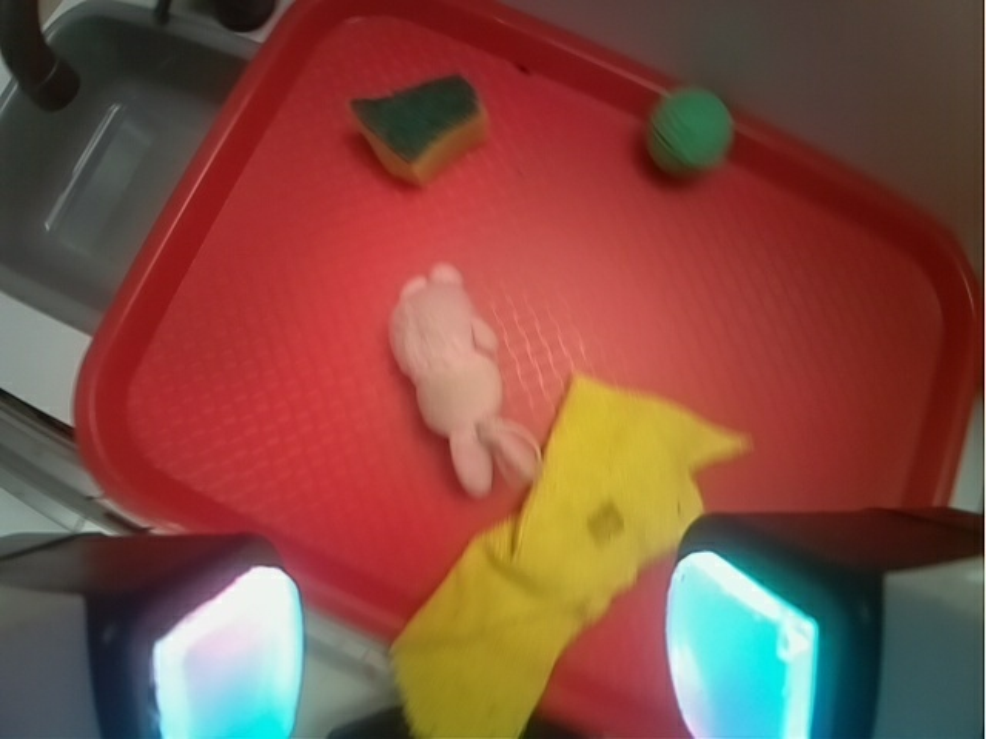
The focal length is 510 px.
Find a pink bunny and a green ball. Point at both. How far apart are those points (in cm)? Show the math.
Pink bunny: pixel (442, 345), depth ≈ 23.2 cm
Green ball: pixel (689, 131), depth ≈ 25.1 cm
Difference across the image ≈ 16.6 cm
Depth difference = 25.1 - 23.2 = 1.9 cm
Distance = √(difference across the image² + depth difference²) = √(16.6² + 1.9²) = 16.7 cm
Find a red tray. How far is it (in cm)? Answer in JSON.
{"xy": [772, 293], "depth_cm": 27.1}
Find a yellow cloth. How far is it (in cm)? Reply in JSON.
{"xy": [613, 501], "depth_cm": 24.4}
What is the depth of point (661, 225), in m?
0.271
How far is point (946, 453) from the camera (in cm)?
25.1
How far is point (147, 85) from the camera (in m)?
0.281
